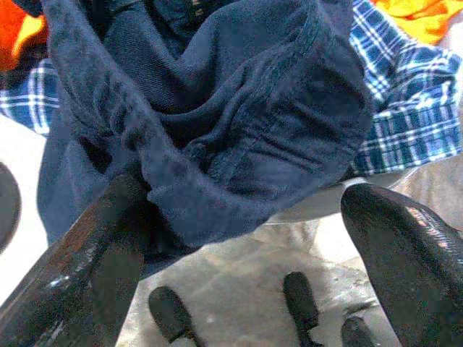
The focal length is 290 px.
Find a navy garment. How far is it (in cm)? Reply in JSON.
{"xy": [232, 104], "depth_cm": 10.0}
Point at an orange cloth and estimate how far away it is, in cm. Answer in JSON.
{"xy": [423, 18], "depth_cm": 23.0}
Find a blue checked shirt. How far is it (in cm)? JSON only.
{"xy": [410, 79], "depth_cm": 18.5}
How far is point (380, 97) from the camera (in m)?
0.200
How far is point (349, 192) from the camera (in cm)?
9.7
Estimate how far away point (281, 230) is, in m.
0.745
